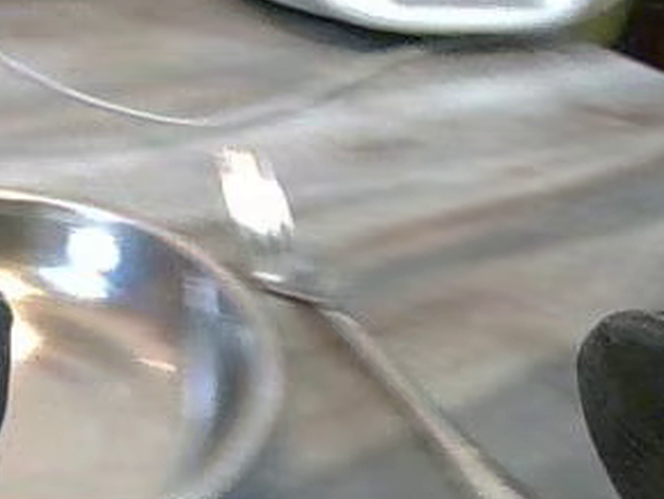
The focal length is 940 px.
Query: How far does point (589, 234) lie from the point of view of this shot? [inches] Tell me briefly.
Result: Close to 16 inches.
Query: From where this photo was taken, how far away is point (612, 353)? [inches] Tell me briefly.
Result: Close to 4 inches.
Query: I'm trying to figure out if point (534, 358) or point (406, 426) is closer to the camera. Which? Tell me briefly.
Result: point (406, 426)
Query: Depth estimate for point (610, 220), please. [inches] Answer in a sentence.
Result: That's 16 inches.
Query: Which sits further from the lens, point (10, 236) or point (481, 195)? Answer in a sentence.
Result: Point (481, 195) is further away.
